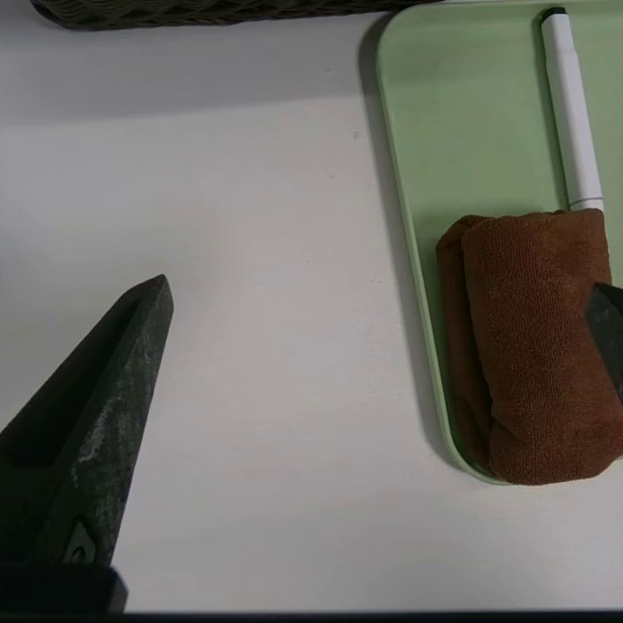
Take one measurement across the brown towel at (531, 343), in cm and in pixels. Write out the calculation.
True span ≈ 12.4 cm
Edge pixels: (513, 217), (551, 482)
Span in the image = sqrt((551 - 513)^2 + (482 - 217)^2) = 268 px
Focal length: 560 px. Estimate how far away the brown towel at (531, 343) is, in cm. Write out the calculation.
Depth = focal length * true span / span in the image = 560 * 12.4 / 268 = 25.9 cm
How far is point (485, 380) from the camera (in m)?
0.277
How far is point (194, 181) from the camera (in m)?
0.291
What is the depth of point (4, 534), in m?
0.065
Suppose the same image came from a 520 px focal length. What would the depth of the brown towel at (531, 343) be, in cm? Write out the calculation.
Depth = focal length * true span / span in the image = 520 * 12.4 / 268 = 24.1 cm
